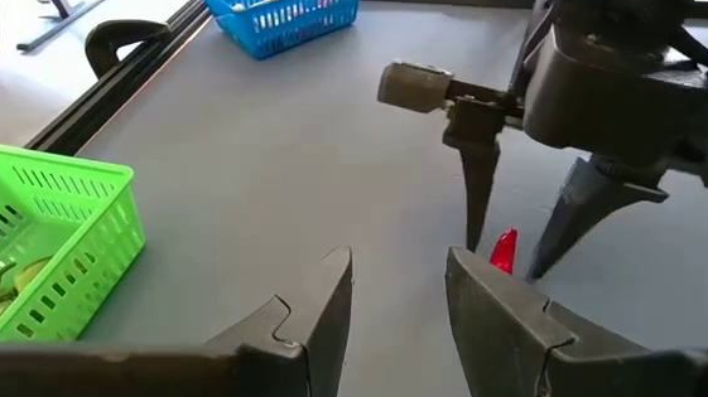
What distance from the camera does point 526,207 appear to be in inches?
10.62

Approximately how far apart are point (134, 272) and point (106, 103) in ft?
0.623

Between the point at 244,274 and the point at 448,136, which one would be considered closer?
the point at 448,136

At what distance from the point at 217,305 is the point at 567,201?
0.666 ft

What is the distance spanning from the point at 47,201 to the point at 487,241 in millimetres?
284

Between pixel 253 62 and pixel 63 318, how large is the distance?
0.941 ft

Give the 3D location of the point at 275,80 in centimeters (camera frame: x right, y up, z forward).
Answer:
(-7.4, 11.3, 38.8)

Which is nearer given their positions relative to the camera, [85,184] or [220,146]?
[85,184]

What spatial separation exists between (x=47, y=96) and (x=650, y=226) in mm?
2472

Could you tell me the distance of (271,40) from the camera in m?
0.404

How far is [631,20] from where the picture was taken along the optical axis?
144mm

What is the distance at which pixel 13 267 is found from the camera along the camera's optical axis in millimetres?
253

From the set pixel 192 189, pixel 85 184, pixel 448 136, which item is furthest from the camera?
pixel 192 189

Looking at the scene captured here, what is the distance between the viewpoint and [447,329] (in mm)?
218

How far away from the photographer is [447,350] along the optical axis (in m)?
0.211

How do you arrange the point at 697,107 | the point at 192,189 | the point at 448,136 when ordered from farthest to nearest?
the point at 192,189 → the point at 448,136 → the point at 697,107

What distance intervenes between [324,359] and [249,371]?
3.6 cm

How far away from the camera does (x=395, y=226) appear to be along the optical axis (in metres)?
0.266

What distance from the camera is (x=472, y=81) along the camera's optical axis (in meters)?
0.368

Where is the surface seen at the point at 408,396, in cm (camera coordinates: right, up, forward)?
(2.6, -9.6, 19.8)

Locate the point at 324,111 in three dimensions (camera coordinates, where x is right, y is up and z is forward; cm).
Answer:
(-2.5, 7.5, 35.1)

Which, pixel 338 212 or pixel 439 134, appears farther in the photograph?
pixel 439 134

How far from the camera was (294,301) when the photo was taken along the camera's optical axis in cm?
7.2
